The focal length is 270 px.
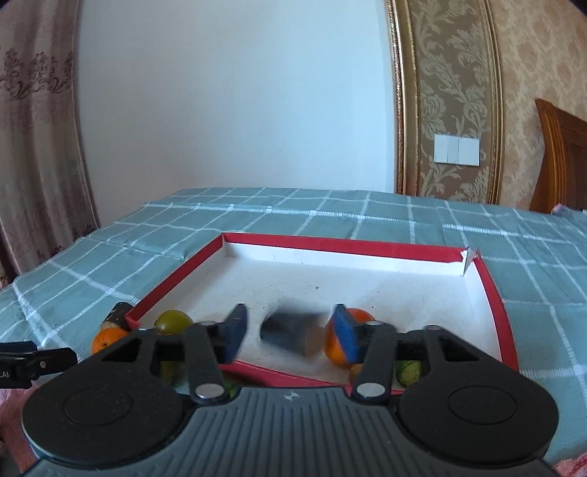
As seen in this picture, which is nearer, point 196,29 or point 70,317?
point 70,317

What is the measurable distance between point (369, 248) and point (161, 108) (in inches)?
34.10

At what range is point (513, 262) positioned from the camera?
0.283m

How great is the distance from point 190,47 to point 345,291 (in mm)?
910

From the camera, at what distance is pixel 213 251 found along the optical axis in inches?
12.81

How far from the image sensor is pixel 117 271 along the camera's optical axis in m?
0.335

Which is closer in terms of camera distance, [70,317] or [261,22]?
[70,317]

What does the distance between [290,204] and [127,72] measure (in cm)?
83.4

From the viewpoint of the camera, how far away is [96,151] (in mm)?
850

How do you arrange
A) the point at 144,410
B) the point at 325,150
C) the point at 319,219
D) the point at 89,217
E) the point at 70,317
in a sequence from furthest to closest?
the point at 89,217, the point at 325,150, the point at 319,219, the point at 70,317, the point at 144,410

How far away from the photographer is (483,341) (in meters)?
0.178

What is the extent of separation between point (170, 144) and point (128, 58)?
41.2 cm

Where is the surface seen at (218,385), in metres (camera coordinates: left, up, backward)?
(0.017, -0.034, -0.058)

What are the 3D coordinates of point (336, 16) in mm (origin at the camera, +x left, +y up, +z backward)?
(-141, 708, -624)

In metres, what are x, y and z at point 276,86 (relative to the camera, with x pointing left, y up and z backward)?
(0.045, 0.486, -0.743)

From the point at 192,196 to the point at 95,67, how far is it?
30.73 inches

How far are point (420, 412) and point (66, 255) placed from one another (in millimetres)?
581

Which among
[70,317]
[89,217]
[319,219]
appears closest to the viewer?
[70,317]

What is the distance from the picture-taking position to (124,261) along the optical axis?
36.3cm

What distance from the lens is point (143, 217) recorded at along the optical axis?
0.547 m

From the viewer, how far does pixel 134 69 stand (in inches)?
28.49

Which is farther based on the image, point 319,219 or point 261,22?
point 261,22

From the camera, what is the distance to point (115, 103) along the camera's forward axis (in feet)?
2.540
